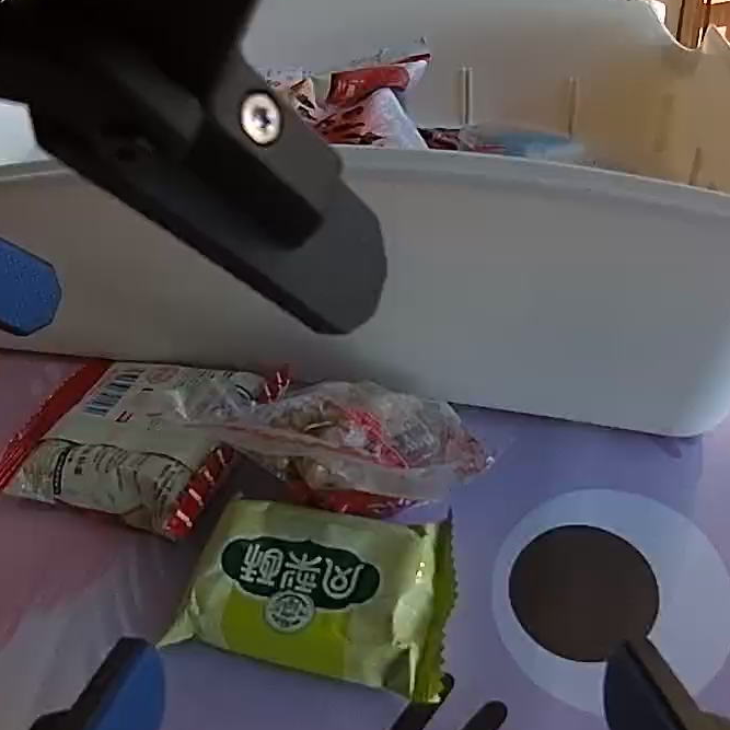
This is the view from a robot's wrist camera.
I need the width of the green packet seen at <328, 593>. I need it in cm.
3.9 centimeters
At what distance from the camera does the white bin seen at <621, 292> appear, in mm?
154 millimeters
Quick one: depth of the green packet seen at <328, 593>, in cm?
15.3 centimeters
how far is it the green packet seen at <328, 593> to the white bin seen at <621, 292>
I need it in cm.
10.2 centimeters
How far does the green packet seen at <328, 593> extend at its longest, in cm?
6.1 centimeters
